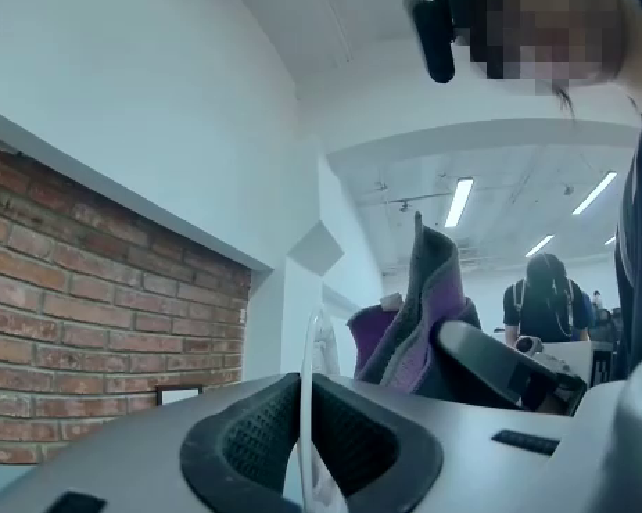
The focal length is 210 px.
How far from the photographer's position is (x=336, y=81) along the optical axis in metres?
1.420

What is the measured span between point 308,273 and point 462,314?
0.974m

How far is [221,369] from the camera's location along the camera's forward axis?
683mm

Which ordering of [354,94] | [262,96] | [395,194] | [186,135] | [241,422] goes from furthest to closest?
[395,194], [354,94], [262,96], [186,135], [241,422]

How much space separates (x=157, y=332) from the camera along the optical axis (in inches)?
19.31

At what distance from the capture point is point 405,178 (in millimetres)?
2746

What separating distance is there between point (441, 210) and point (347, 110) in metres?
2.764

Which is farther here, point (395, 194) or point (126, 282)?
point (395, 194)

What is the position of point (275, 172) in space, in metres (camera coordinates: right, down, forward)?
(-0.228, -0.432, 1.025)

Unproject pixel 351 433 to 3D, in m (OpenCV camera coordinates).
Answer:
(0.014, 0.073, 0.071)

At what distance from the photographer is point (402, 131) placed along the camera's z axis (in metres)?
1.065

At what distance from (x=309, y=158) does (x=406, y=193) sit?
240.8cm

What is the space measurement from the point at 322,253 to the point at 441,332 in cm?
96.4

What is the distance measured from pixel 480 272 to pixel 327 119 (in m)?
5.350

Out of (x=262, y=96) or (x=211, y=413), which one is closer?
(x=211, y=413)

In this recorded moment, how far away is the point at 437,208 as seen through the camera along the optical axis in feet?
10.744

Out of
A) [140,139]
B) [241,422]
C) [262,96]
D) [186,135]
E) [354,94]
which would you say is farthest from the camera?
[354,94]

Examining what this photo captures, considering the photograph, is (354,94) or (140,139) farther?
(354,94)

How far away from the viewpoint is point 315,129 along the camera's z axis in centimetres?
131.3

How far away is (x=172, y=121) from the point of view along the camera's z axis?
48.0 cm

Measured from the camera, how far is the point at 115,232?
418mm

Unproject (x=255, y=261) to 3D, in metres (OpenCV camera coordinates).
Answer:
(-0.262, 0.018, 0.818)

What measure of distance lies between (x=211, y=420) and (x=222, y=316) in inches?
31.11
